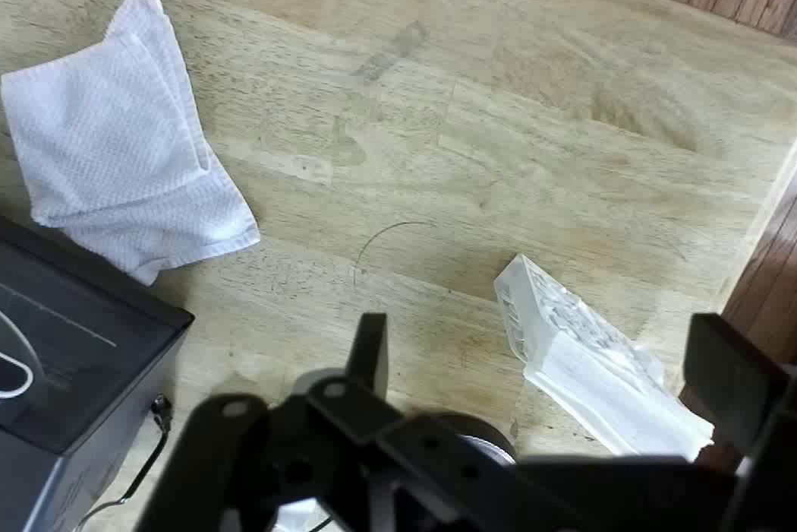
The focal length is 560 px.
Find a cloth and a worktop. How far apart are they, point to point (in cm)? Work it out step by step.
Cloth: at (122, 145), depth ≈ 48.9 cm
Worktop: at (414, 167), depth ≈ 51.4 cm
Difference in the image plane ≈ 25.6 cm
Depth difference = 51.4 - 48.9 = 2.5 cm
Distance = sqrt(difference in the image plane^2 + depth difference^2) = sqrt(25.6^2 + 2.5^2) = 25.7 cm
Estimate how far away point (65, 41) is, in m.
0.48
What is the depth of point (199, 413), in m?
0.11
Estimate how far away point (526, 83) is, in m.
0.49
